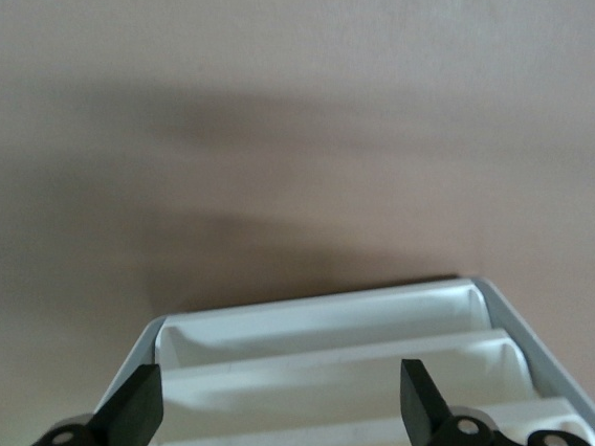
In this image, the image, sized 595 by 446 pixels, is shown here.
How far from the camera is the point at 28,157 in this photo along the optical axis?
11.82 inches

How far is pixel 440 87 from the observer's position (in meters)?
0.277

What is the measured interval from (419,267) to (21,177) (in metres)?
0.316

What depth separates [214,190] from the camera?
309 mm

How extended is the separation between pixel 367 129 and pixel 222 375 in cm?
19.6

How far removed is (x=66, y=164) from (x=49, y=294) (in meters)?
0.119

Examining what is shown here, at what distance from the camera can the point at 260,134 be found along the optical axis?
0.959ft

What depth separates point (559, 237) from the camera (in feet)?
1.049

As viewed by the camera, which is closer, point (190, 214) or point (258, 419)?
point (258, 419)

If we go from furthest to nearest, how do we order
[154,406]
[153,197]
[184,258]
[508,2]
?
[184,258]
[153,197]
[508,2]
[154,406]

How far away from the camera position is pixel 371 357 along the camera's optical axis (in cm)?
25.9

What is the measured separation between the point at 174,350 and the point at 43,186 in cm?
16.1

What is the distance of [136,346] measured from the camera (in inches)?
12.71

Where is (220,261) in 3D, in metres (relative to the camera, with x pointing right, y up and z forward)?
(-0.062, -0.031, 0.332)

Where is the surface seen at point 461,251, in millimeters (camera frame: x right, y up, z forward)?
(133, -23, 326)

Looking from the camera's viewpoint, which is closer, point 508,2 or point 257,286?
point 508,2

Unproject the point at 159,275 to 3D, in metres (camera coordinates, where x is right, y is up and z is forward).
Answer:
(-0.113, -0.044, 0.338)

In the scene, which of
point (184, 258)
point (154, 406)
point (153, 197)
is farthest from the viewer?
point (184, 258)

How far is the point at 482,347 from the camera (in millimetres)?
255

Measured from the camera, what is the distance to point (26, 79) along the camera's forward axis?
10.99 inches

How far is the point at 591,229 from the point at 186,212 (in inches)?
12.67

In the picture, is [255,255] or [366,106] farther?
[255,255]

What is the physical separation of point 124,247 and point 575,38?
1.187 feet
